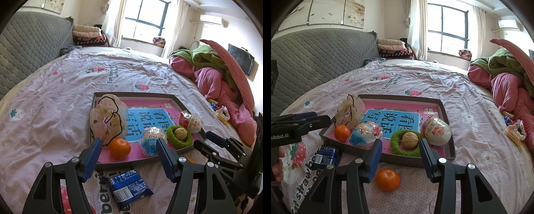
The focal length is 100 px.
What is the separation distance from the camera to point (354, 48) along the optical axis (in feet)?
3.12

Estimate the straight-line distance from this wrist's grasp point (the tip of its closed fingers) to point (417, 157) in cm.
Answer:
4.4

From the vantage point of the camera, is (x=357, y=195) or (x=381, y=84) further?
(x=381, y=84)

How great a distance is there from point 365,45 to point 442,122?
1.53 metres

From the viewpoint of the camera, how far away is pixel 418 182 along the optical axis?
0.464 feet

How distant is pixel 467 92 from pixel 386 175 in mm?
545

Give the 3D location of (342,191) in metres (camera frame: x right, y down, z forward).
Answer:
(-0.103, 0.133, 0.115)

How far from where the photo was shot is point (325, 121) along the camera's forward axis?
0.12 metres

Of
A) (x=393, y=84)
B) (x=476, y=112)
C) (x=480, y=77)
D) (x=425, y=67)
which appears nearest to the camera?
(x=476, y=112)

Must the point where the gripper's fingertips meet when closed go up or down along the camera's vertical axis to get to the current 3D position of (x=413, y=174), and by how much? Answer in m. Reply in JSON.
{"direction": "down", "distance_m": 0.067}

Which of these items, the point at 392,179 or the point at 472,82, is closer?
the point at 392,179

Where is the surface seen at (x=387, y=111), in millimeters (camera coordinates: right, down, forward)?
(-44, -11, 314)

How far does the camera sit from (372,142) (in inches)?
7.07

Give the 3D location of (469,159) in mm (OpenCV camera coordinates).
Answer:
(151, 97, 169)

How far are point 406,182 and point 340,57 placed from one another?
3.737ft

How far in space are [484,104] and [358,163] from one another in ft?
1.61

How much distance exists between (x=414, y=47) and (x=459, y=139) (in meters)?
2.54

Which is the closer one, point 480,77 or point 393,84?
point 393,84

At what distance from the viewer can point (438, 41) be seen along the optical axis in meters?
2.49

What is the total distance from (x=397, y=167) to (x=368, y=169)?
112mm

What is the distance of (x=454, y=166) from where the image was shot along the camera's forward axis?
7.0 centimetres

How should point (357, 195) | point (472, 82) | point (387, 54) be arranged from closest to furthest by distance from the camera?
point (357, 195), point (472, 82), point (387, 54)

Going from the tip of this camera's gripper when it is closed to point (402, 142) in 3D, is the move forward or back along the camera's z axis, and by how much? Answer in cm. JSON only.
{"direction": "forward", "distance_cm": 6.0}

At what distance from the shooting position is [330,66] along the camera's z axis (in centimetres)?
67.7

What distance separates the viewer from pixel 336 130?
0.20 meters

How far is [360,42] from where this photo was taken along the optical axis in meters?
1.03

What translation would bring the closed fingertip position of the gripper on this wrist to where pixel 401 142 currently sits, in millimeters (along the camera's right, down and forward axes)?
(-1, 17, 62)
